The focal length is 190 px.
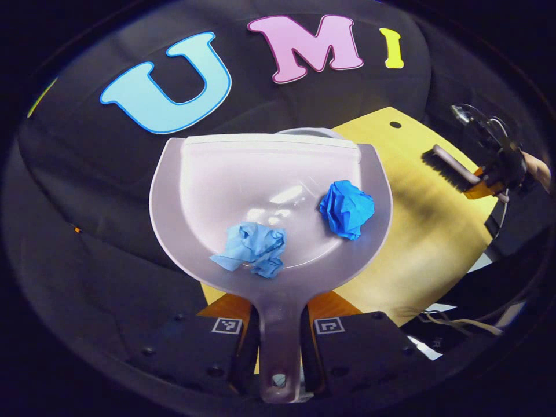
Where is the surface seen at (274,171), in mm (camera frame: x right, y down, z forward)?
(-3, -38, 163)

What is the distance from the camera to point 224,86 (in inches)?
10.27

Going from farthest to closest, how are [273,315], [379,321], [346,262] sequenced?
[346,262]
[273,315]
[379,321]

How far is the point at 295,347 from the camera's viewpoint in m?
0.075

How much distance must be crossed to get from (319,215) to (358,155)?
0.082 metres

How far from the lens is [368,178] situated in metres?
0.160

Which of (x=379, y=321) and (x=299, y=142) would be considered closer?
(x=379, y=321)

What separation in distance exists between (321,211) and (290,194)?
1.27 inches

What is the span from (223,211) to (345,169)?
12.2 cm

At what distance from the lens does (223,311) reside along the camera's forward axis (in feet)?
0.291

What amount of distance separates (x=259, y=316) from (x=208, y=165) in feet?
0.477

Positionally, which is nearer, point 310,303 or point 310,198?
point 310,303

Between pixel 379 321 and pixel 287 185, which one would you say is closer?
pixel 379 321

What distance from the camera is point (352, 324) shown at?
0.065m

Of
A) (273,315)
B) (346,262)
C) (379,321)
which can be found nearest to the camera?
(379,321)

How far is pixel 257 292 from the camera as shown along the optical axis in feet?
0.350

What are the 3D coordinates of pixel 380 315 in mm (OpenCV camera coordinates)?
(51, 59, 67)

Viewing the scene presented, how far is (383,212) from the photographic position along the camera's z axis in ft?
0.447

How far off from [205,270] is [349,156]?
0.171 meters

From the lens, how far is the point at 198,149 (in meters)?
0.158

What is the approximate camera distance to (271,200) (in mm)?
162

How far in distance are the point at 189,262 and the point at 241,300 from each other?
4.7 centimetres

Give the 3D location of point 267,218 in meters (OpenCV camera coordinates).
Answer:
(-0.009, 0.009, 0.158)
